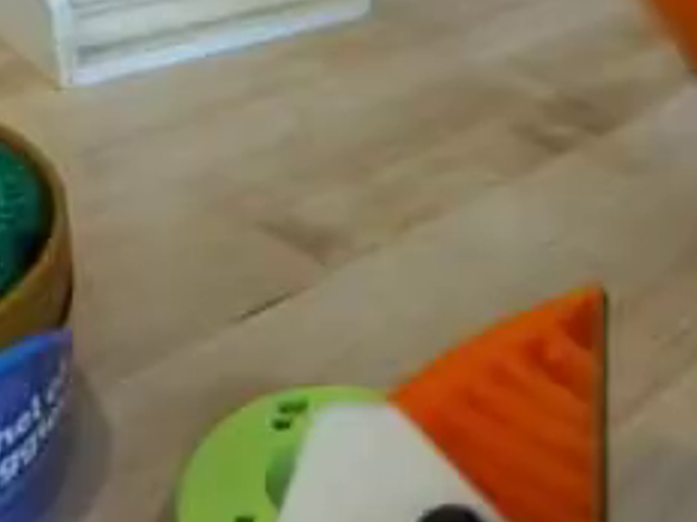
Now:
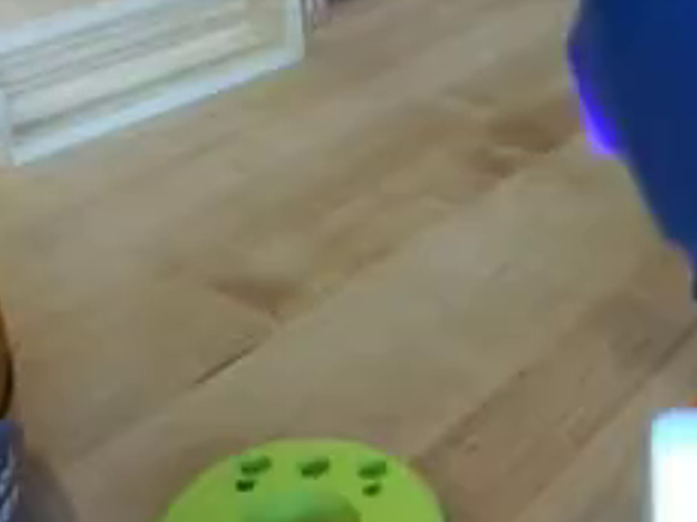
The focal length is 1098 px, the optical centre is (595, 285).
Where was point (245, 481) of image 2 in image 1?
[282, 420]
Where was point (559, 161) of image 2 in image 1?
[611, 145]
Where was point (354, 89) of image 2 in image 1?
[415, 50]
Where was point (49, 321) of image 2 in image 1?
[98, 242]
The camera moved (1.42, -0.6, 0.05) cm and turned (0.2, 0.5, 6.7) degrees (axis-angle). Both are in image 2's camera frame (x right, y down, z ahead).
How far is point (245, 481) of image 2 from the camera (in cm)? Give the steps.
In image 1: (282, 420)
Lens distortion: small
With the camera's turn undone = (282, 420) rotated by (-0.2, -0.5, -6.7) degrees = (290, 460)
Shift in x = 290 - 245 = 45 px
Pixels from centre = 290 - 595 = -305 px
Depth = (focal length * move right - pixels from centre * move ahead) / shift = (1098 * 1.42 - (-305) * 0.05) / 45 = (1559.16 - (-15.25)) / 45 = 1574.41 / 45 = 35.0 cm
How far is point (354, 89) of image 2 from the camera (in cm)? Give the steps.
In image 1: (415, 50)
Lens distortion: small
With the camera's turn undone = (415, 50) rotated by (-0.2, -0.5, -6.7) degrees = (379, 77)
Shift in x = 379 - 354 = 25 px
Pixels from centre = 379 - 595 = -216 px
Depth = (focal length * move right - pixels from centre * move ahead) / shift = (1098 * 1.42 - (-216) * 0.05) / 25 = (1559.16 - (-10.8)) / 25 = 1569.96 / 25 = 62.8 cm
